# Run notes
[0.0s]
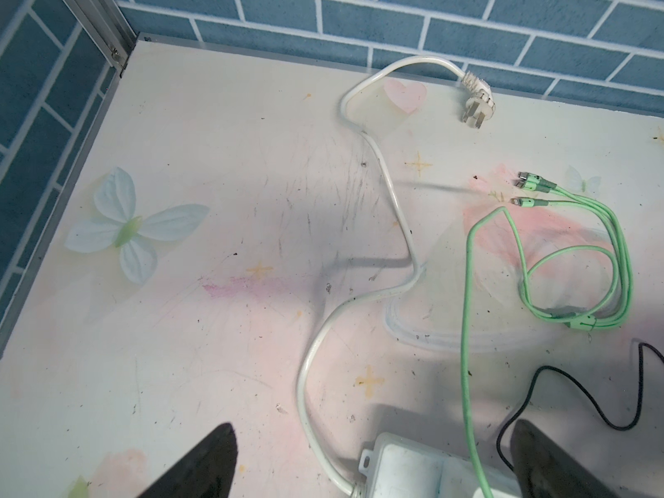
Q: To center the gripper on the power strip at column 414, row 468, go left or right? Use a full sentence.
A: To grasp the power strip at column 414, row 468, the jaws have to slide right.
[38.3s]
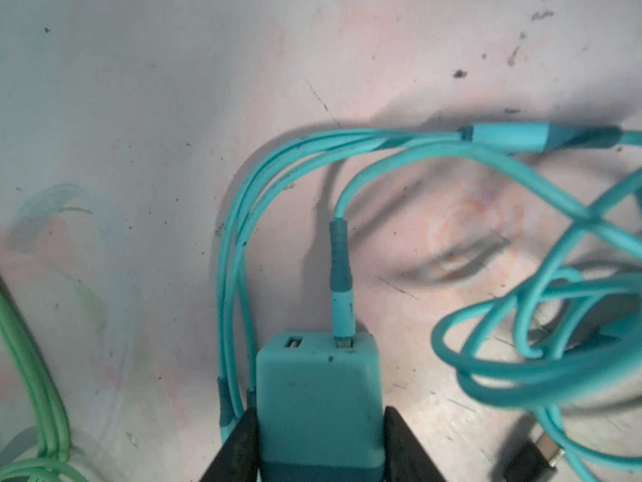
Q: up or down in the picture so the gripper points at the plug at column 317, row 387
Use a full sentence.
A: Judging by the wrist camera, the tool tip reaches alignment with the plug at column 317, row 387 by moving up.
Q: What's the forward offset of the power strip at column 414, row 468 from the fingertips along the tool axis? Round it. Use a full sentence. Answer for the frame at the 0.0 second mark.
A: In the gripper's forward direction, the gap from the tips to the power strip at column 414, row 468 measures 7cm.
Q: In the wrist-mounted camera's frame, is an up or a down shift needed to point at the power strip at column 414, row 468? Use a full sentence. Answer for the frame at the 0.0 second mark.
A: In the gripper's camera frame, the direction toward the power strip at column 414, row 468 is down.
